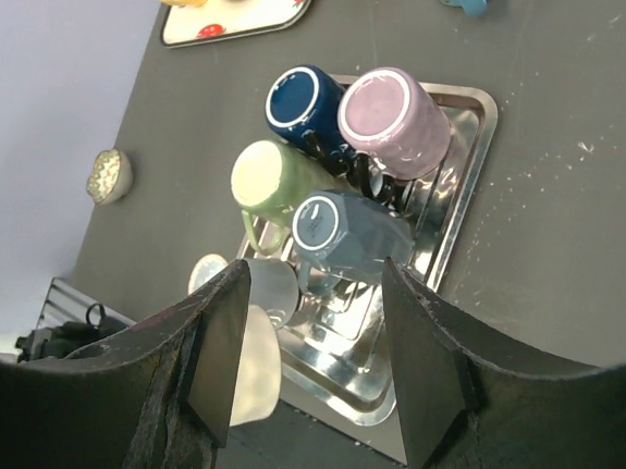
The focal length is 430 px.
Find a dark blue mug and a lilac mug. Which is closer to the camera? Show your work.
Dark blue mug: at (303, 99), depth ≈ 44.5 cm
Lilac mug: at (393, 123), depth ≈ 37.4 cm
Depths: 37.4 < 44.5
Answer: lilac mug
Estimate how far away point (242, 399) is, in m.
0.30
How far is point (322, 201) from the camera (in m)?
0.36
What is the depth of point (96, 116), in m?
0.82
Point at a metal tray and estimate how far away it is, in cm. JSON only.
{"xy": [334, 355], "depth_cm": 44.8}
